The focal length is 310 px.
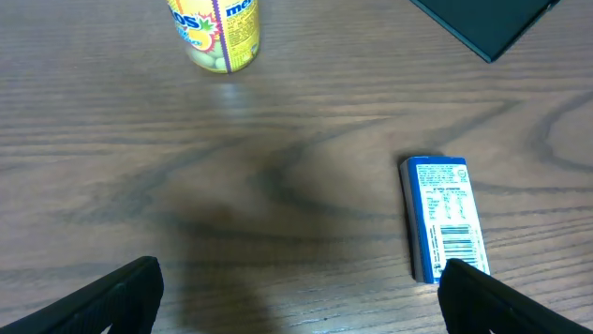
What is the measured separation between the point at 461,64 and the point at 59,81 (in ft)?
1.018

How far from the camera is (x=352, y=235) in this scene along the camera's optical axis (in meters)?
0.196

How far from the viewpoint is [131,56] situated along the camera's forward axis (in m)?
0.229

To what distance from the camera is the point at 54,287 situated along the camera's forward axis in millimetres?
174

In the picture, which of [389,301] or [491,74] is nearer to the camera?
[389,301]

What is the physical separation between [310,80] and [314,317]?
165 mm

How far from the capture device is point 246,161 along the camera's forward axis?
0.681ft

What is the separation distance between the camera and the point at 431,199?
0.184 metres

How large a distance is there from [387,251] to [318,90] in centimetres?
12.5

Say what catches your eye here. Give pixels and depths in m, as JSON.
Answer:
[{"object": "yellow candy tub", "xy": [216, 31], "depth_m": 0.187}, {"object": "blue pack", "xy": [444, 215], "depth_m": 0.181}]

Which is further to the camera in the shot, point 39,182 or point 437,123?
point 437,123

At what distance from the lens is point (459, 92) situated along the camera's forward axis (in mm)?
240

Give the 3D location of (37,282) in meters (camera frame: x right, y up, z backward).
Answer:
(-0.149, -0.067, -0.174)

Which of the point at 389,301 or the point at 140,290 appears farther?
the point at 389,301

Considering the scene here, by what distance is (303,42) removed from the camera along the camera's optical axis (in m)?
0.245

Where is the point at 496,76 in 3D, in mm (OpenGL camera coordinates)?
(166, 75, -248)

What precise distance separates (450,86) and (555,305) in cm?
16.5

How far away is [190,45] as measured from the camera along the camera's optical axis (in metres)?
0.204
